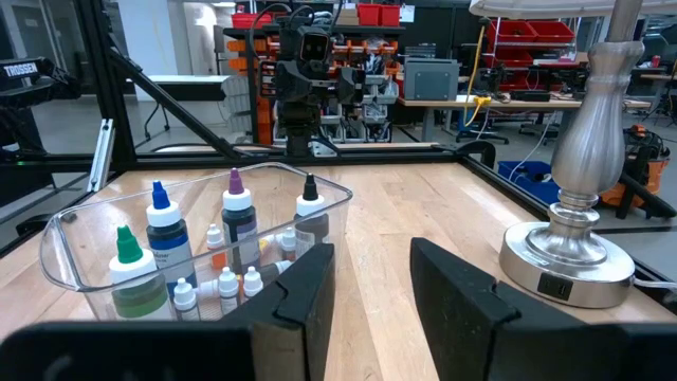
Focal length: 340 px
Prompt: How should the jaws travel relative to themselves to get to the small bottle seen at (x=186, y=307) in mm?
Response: left 125 millimetres, down 115 millimetres and forward 114 millimetres

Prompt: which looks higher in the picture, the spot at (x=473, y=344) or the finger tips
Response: the finger tips

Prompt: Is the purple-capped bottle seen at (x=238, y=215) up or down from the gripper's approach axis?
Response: down

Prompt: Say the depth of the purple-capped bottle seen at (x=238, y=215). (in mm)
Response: around 319 millimetres

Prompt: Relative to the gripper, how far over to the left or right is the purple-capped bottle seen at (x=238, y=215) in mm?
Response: left 104 millimetres

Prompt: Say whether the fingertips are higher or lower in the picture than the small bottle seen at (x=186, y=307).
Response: higher

